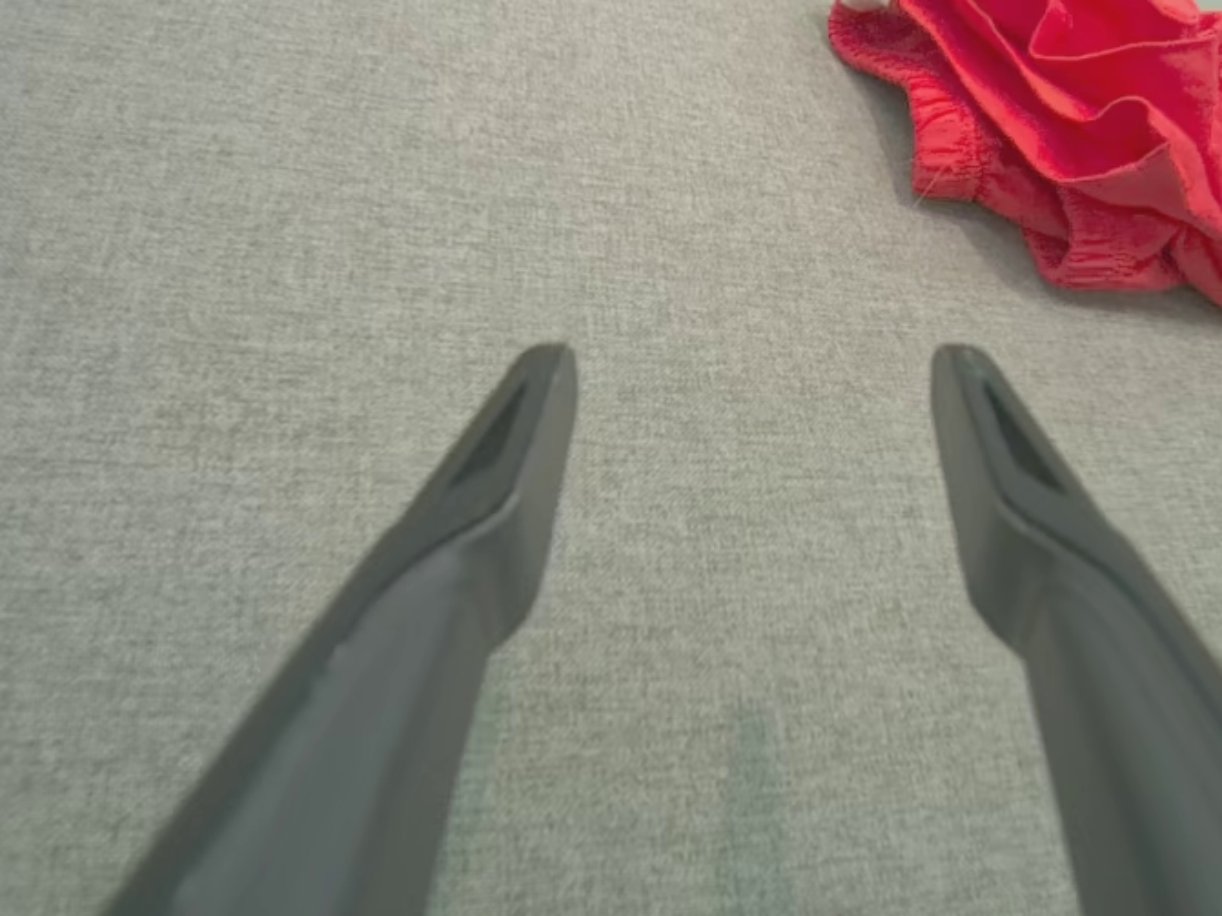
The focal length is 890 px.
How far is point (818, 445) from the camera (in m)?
0.183
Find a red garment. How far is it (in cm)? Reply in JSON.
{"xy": [1102, 113], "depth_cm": 22.7}
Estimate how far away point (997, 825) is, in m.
0.149
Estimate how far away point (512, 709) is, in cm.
13.6
